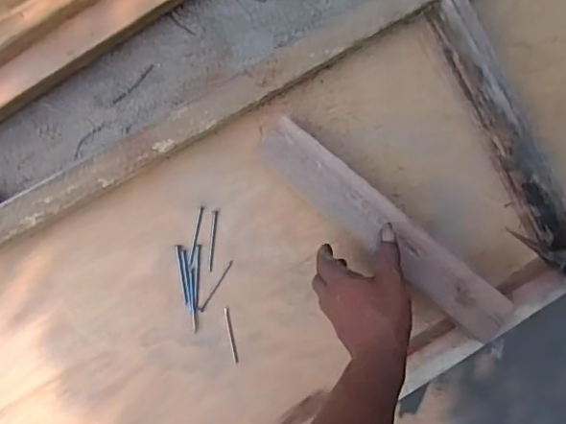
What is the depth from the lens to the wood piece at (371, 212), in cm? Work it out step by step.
Edges: (266, 132), (501, 328)
Physical span across the line of sight: about 33.7 cm
Span in the image = sqrt((501 - 266)^2 + (328 - 132)^2) = 306 px
Focal length: about 540 px
Distance = focal length * physical span / span in the image = 540 * 33.7 / 306 = 59.5 cm
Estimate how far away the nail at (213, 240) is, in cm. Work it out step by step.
Edges: (215, 209), (211, 271)
Physical span across the line of sight: about 7.3 cm
Span in the image = sqrt((215 - 211)^2 + (271 - 209)^2) = 62 px
Distance = focal length * physical span / span in the image = 540 * 7.3 / 62 = 63.6 cm
